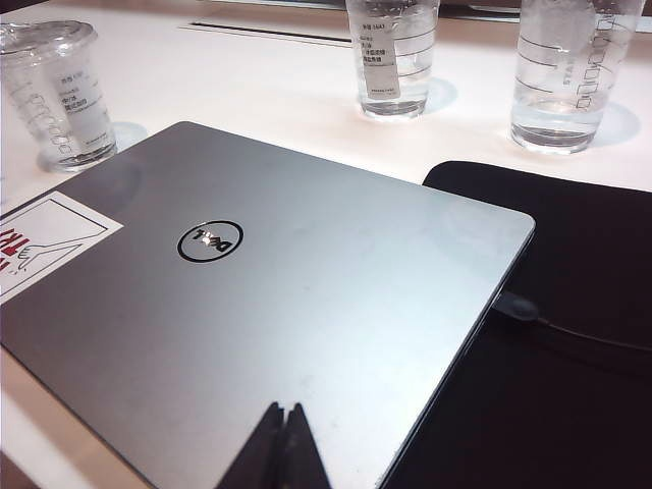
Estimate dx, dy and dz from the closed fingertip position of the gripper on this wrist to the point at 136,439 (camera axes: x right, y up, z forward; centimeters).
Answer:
(-7.1, -4.3, 9.5)

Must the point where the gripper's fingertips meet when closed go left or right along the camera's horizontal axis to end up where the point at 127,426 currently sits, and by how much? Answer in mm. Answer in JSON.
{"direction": "left", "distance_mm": 77}

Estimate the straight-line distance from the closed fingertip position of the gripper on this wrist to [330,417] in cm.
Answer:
10.1

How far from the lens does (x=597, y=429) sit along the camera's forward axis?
0.195m

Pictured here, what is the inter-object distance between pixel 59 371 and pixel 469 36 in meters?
0.608

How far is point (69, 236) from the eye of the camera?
304 mm

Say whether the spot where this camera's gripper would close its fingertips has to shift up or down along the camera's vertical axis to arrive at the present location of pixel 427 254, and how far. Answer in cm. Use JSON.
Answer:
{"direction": "up", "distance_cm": 3.1}

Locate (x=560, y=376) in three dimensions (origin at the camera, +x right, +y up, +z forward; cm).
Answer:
(10.5, -6.1, 21.5)

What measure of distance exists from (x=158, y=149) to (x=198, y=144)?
0.109ft

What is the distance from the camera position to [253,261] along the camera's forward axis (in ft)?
0.880

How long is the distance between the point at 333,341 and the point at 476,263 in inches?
3.57

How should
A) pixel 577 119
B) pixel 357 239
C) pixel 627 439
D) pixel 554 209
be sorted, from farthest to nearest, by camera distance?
pixel 577 119
pixel 554 209
pixel 357 239
pixel 627 439

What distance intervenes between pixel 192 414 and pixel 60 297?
0.390ft

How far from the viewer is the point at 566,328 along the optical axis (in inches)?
9.19

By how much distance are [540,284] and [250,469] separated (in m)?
0.221

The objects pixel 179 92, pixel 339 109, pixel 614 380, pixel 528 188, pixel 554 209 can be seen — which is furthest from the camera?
pixel 179 92

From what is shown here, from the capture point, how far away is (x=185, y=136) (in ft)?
1.315

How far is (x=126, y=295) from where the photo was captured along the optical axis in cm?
25.6

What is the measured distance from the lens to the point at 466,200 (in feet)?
0.964

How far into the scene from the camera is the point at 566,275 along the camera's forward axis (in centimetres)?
26.1

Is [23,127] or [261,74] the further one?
[261,74]

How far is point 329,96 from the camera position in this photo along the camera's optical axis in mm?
503

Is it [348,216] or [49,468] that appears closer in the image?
[49,468]

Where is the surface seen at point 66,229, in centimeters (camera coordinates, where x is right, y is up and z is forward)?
(-17.7, 0.9, 31.1)

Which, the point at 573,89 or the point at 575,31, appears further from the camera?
the point at 573,89

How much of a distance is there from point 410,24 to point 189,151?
208 mm

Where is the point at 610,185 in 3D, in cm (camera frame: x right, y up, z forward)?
(20.0, 4.1, 33.4)
